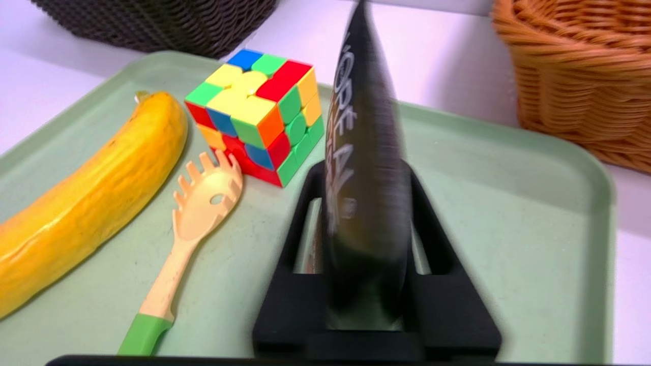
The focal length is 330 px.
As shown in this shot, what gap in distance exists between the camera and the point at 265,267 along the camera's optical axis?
0.178 metres

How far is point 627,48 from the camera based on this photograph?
12.5 centimetres

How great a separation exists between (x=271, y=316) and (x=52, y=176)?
0.852ft

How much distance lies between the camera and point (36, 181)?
0.779 feet

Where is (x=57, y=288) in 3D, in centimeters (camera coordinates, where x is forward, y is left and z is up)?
(18.3, 15.2, -5.8)

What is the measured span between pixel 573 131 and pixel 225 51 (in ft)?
0.964

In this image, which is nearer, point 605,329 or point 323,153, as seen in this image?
point 605,329

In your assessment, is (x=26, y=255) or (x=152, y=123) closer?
(x=26, y=255)

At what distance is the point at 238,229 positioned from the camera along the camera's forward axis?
0.195 meters

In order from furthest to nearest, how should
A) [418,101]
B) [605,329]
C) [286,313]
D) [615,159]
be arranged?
1. [418,101]
2. [615,159]
3. [605,329]
4. [286,313]

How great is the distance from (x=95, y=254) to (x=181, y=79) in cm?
17.3

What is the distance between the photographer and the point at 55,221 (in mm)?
170

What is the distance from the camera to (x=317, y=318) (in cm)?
6.5

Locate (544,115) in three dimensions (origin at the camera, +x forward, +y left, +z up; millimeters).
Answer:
(185, -122, 39)

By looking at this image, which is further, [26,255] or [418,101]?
[418,101]

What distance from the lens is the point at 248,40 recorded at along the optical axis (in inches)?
13.18

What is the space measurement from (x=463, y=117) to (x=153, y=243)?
0.209 m

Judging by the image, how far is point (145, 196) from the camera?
205 mm

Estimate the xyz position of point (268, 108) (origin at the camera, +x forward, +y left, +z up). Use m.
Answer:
(0.173, 0.031, 0.040)

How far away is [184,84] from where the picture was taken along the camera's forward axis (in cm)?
29.2

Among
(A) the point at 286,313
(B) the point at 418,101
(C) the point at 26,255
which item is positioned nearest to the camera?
(A) the point at 286,313

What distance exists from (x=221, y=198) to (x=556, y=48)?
0.595 ft

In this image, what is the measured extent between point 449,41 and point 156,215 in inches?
10.91
